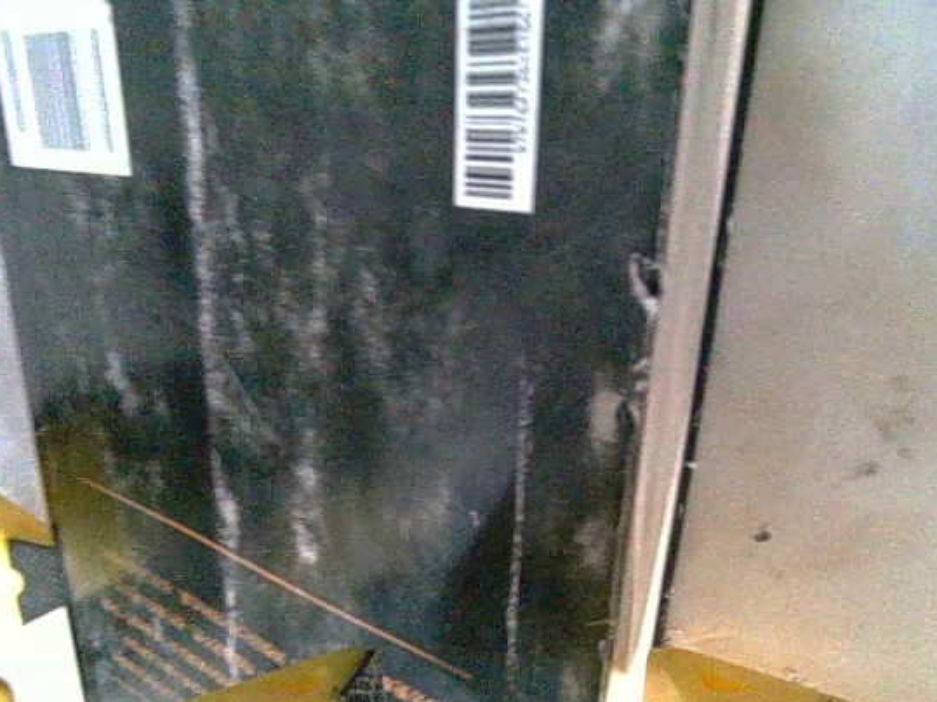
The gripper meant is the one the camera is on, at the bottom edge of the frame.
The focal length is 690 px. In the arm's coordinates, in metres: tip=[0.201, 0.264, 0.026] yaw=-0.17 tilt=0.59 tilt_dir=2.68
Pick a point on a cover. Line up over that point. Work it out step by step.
Cover: pixel (334, 348)
Going straight down, the gripper lands at: (517, 677)
Gap right in the picture ≈ -0.028 m
Gap up in the picture ≈ 0.044 m
Picture right, in the arm's axes = (cos(yaw), sin(yaw)) = (cos(-0.17), sin(-0.17)) = (0.986, -0.169)
Picture up, in the arm's axes = (-sin(yaw), cos(yaw)) = (0.169, 0.986)
Move = gap right × picture right + gap up × picture up = -0.028 × (0.986, -0.169) + 0.044 × (0.169, 0.986) = (-0.020, 0.048) m
New position = tip + move = (0.201, 0.264) + (-0.020, 0.048) = (0.181, 0.312) m
Length of the move = √((-0.020)² + 0.048²) = 0.052 m
Lined up already (within 0.02 m)? 0.052 ≥ 0.02, so no
